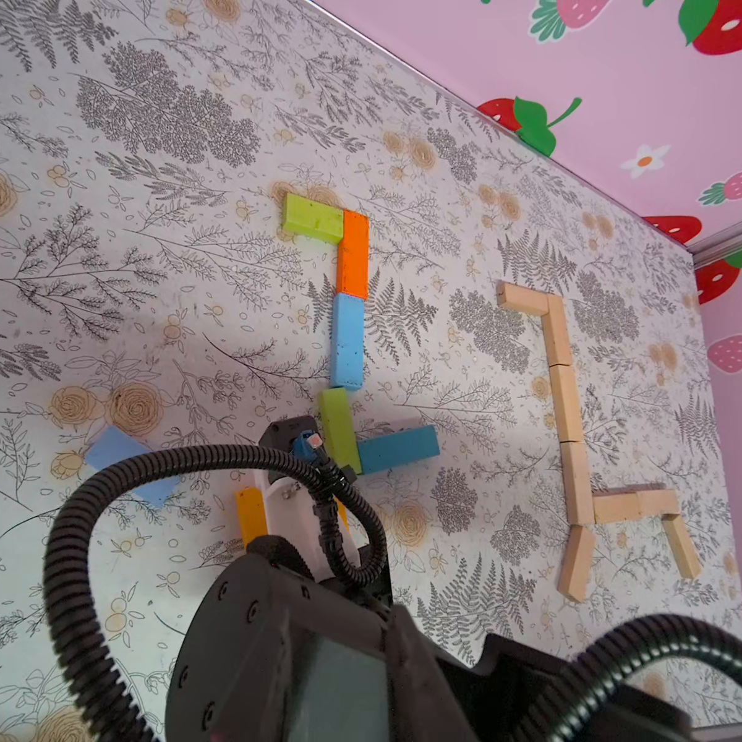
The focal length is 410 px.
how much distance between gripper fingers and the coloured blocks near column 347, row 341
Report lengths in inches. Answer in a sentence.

The fingertips are 12.0 inches from the coloured blocks near column 347, row 341.

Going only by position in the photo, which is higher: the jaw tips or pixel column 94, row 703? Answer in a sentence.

The jaw tips are higher in the photo.

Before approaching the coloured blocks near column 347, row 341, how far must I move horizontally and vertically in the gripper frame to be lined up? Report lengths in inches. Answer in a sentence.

Aligning the claw with the coloured blocks near column 347, row 341 in the tool frame takes 0.1 inches to the right and 2.1 inches down.

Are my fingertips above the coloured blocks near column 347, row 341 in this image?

No.

